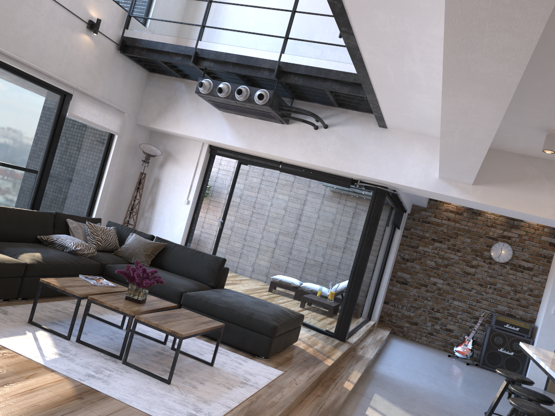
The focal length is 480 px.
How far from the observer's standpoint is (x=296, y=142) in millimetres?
6029

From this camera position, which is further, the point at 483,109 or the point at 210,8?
the point at 210,8

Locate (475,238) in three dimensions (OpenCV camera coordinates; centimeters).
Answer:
(355, 42, 861)

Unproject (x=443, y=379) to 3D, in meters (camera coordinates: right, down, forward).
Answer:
(2.22, 2.21, 6.44)

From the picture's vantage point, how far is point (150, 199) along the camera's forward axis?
7.07 m

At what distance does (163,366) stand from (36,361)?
0.87 m

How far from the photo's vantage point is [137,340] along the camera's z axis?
3933 millimetres

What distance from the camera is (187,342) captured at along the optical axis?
426cm

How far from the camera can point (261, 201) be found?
7.26 m

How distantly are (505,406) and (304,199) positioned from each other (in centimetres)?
368

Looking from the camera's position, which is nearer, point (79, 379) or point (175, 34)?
point (79, 379)

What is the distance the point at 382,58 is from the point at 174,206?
414 centimetres

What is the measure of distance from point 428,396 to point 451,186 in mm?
2396

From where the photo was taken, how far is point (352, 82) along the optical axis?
514 cm

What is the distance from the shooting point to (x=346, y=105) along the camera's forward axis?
19.1 feet

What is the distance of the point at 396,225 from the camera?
7.82 metres

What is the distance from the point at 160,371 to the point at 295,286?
3.44 m

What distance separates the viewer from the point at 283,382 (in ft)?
12.9

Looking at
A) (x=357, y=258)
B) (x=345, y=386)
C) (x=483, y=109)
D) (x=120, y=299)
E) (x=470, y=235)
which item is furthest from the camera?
(x=470, y=235)

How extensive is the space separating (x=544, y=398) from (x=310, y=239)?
340 cm

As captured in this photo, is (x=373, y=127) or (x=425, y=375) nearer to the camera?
(x=373, y=127)

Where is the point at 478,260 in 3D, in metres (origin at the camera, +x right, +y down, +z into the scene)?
(3.58, 0.81, 8.56)

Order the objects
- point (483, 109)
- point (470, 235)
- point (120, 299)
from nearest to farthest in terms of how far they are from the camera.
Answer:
point (483, 109)
point (120, 299)
point (470, 235)
